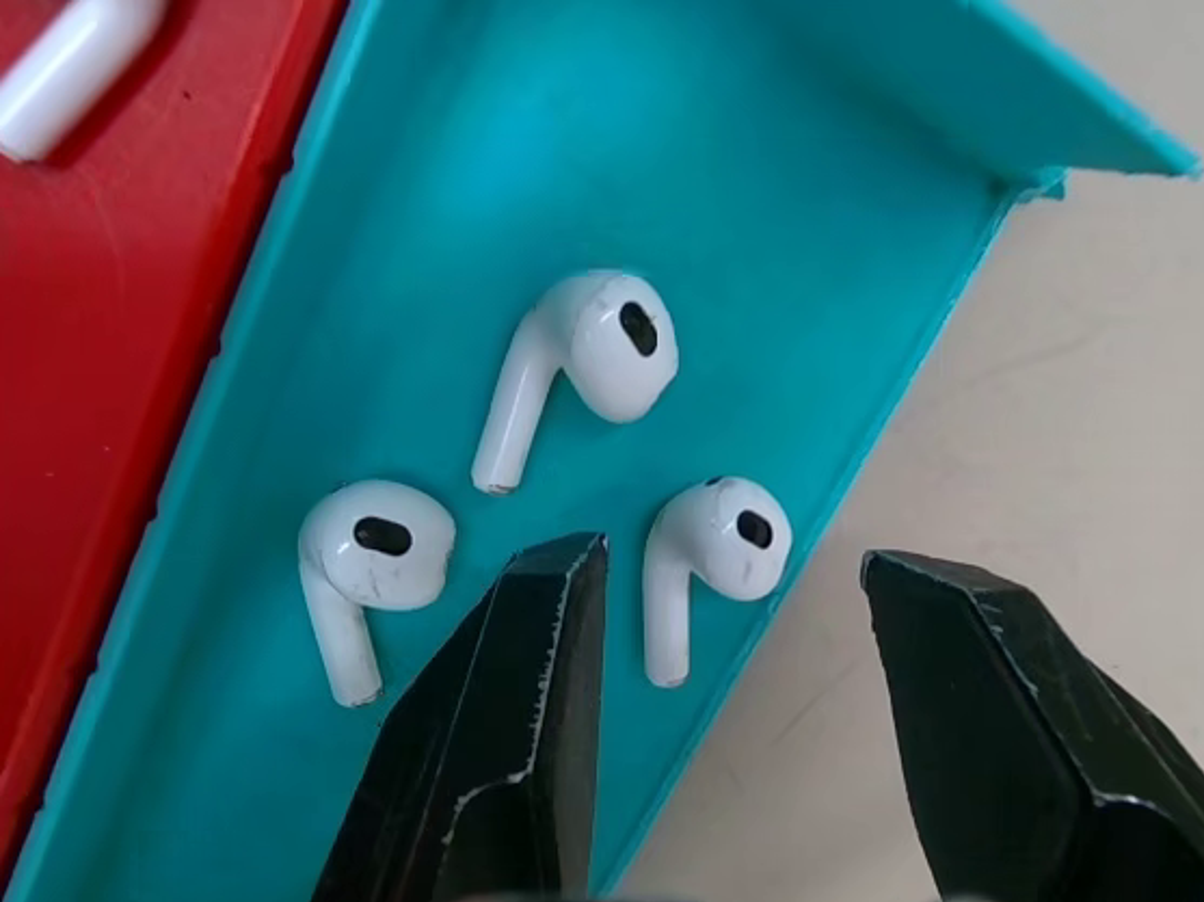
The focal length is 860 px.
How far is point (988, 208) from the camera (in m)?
0.12
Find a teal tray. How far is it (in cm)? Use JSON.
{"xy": [809, 167], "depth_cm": 11.1}
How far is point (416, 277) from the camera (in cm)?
10.4
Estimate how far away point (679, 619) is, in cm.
12.1
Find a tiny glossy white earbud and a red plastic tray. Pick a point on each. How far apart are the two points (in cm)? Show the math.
Tiny glossy white earbud: pixel (723, 531), depth ≈ 11.0 cm
Red plastic tray: pixel (126, 236), depth ≈ 8.9 cm
Gap across the image ≈ 7.1 cm
Depth gap = 11.0 - 8.9 = 2.1 cm
Total distance = sqrt(gap across the image^2 + depth gap^2) = sqrt(7.1^2 + 2.1^2) = 7.4 cm
